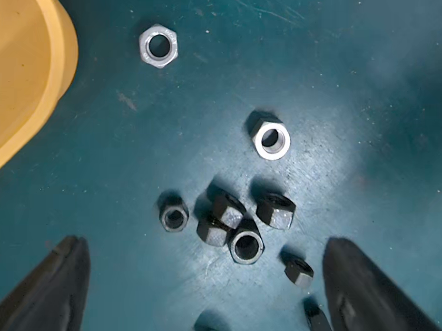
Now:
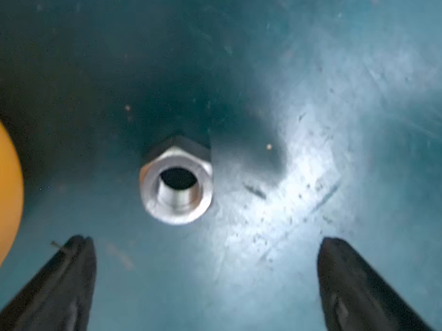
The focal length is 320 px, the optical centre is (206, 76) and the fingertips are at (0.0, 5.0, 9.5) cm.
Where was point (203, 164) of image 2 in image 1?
[172, 33]
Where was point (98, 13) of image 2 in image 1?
out of view
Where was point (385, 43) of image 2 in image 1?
out of view
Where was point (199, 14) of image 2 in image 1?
out of view
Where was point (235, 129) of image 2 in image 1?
[188, 21]
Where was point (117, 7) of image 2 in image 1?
out of view
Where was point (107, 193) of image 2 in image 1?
[121, 56]
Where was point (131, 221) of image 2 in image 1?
[134, 73]
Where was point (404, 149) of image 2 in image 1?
[278, 31]
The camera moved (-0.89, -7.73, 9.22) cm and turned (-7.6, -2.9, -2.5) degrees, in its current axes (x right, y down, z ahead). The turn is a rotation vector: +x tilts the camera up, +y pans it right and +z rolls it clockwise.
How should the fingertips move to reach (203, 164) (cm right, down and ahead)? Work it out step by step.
Same point in image 1: (172, 33)
Lens distortion: small
Without the rotation = (172, 33) rotated by (7.6, 2.9, 2.5) degrees = (191, -12)
Disparity in y = -12 - 164 = -176 px
Pixels from centre = -12 - 76 = -88 px
Depth = (focal length · move down - pixels from centre · move ahead) / disparity = (320 · (-7.73) - (-88) · 9.22) / (-176) = (-2473.6 - (-811.36)) / (-176) = -1662.24 / (-176) = 9.4 cm
Right of the camera ≈ -0.1 cm
Down from the camera ≈ 2.4 cm
Offset = (right, down, depth) - fingertips = (-0.1, 2.4, 9.4) - (0.0, 5.0, 9.5) = (-0.1, -2.6, -0.1) cm
Would the fingertips close on that exact spot? no
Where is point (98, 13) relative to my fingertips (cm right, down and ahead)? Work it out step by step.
Same point in image 1: out of view, so can't triangulate
Depth by eye ≈ 10.0 cm
Right of the camera ≈ -3.4 cm
Down from the camera ≈ -1.8 cm
Offset = (right, down, depth) - fingertips = (-3.4, -1.8, 10.0) - (0.0, 5.0, 9.5) = (-3.4, -6.8, 0.5) cm
Would the fingertips close on that exact spot? no
